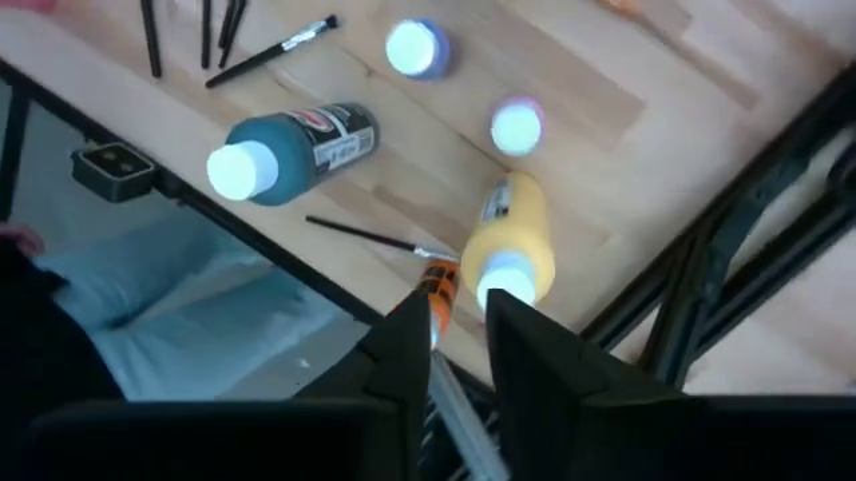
Input: A robot computes the horizontal offset from the small purple bottle at [417, 40] to the blue bottle at [286, 148] in image pixels, with x increasing rightward. Is that offset positive or negative?
Output: Negative.
Input: If the gripper shifted slightly right, as seen from its camera, would its distance to the thin paintbrush at [328, 24] become larger or smaller?
Output: Larger.
Input: If this photo were printed on thin paper and viewed through the back against a light, would the blue bottle at [286, 148] appear to the right or left of the small purple bottle at [417, 40]?
Output: Right.
Input: If you slide a sheet of paper down over the printed photo from its top edge, which of the blue bottle at [286, 148] or the small purple bottle at [417, 40] gets hidden first?
Output: The small purple bottle.
Input: Which is nearer to bumping into the bottom border of the picture: the thin paintbrush at [328, 24] or the blue bottle at [286, 148]?
Output: The blue bottle.
